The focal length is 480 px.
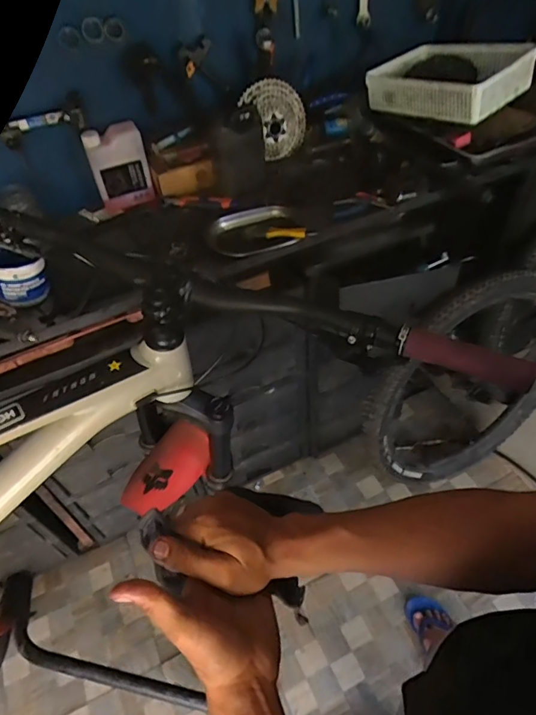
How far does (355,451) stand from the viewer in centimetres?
160.1

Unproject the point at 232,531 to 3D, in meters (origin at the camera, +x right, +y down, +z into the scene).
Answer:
(-0.031, 0.150, 0.412)

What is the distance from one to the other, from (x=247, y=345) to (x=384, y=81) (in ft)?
2.338

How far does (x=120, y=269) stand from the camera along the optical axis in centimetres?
58.7

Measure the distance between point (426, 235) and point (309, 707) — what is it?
1197mm

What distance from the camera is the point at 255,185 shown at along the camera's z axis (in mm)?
1115

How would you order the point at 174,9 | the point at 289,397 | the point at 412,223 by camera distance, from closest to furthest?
1. the point at 174,9
2. the point at 412,223
3. the point at 289,397

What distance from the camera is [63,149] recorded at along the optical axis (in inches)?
40.10

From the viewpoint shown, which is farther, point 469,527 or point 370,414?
point 370,414

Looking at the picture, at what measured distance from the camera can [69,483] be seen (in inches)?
48.05

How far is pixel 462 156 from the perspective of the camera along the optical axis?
105.4 cm

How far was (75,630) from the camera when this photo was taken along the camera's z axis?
4.338ft

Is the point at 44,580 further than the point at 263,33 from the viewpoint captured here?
Yes

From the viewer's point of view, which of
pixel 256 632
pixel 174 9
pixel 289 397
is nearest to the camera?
pixel 256 632

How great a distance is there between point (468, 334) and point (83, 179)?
3.508 ft

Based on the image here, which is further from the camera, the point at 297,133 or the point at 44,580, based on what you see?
the point at 44,580

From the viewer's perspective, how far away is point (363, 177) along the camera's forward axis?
117.1cm

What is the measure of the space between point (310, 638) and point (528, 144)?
133.5cm

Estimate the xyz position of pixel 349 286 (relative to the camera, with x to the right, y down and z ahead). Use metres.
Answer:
(0.178, -0.156, 1.043)

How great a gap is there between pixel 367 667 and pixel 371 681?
0.029m

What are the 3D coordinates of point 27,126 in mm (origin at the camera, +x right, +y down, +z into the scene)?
(-485, -466, 962)

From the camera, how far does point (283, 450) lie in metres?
1.558

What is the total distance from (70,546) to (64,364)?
2.231ft
